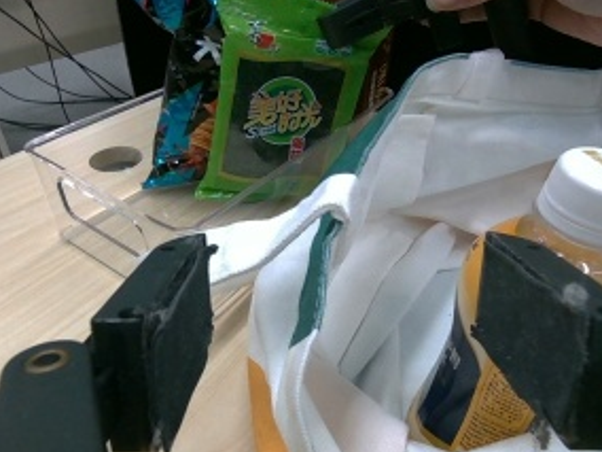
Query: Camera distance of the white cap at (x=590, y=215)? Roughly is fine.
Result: 126 millimeters.
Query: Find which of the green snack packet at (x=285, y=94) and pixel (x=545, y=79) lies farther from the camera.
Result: The green snack packet at (x=285, y=94).
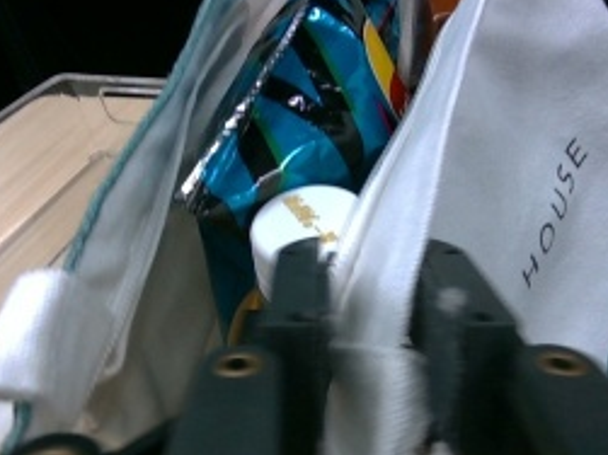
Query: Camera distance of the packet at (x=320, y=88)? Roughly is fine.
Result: 148 millimeters.
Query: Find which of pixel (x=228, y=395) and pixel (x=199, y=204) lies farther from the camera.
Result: Pixel (x=199, y=204).
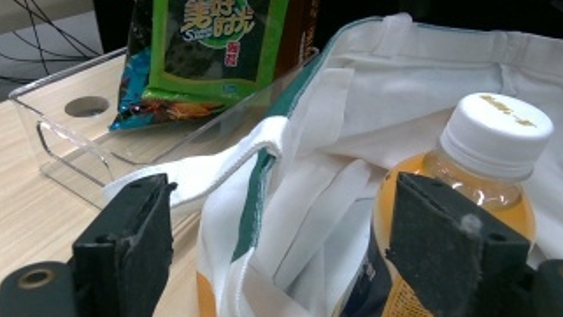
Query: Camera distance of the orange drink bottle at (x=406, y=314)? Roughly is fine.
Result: 172 millimeters.
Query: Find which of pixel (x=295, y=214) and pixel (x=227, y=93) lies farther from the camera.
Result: Pixel (x=227, y=93).
